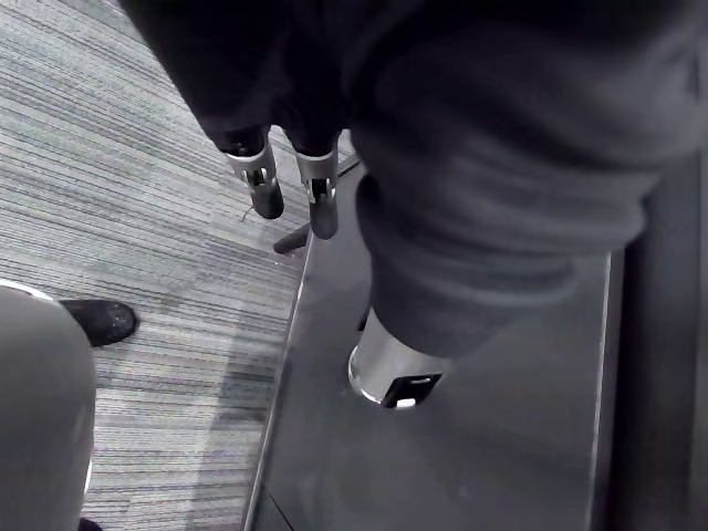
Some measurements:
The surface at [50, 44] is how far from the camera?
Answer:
482 mm
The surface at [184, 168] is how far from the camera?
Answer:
568 mm
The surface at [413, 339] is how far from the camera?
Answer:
88 mm
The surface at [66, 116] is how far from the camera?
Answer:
489 mm
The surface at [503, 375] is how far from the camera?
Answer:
164 mm
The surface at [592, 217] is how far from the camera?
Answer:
63 mm
